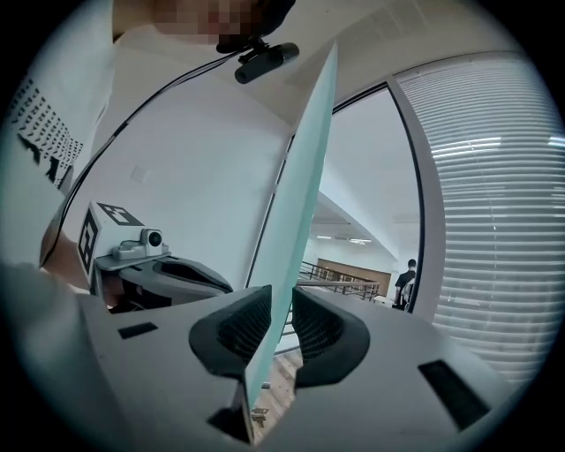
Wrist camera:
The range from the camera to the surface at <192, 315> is 6cm.
